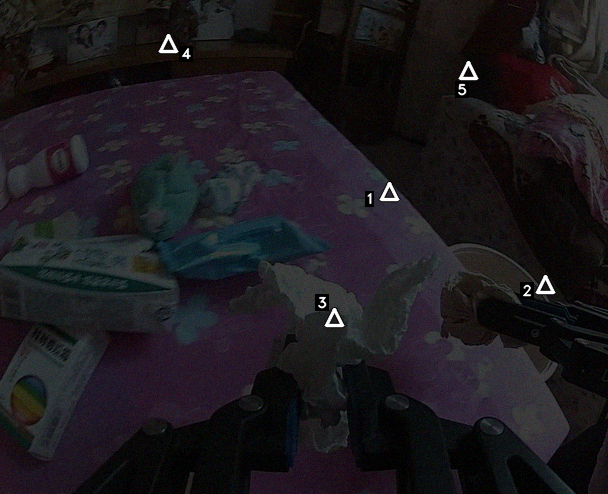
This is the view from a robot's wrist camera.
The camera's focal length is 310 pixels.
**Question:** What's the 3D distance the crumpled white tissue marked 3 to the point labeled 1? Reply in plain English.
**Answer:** The segment joining the crumpled white tissue marked 3 and the point labeled 1 has a length of 31.7 cm.

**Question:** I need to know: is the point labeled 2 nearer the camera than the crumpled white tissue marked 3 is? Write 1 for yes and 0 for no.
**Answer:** 0

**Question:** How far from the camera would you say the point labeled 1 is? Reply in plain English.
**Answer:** Looking through the camera, the point labeled 1 is about 38.2 cm away.

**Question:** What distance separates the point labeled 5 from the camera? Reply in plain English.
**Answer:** Relative to the camera, the point labeled 5 sits at a depth of 130.9 cm.

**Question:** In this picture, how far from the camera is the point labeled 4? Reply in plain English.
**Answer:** The range from the camera to the point labeled 4 is 118.7 cm.

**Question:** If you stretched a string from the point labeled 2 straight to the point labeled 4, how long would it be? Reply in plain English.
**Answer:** distance from the point labeled 2 to the point labeled 4 is roughly 177.6 cm

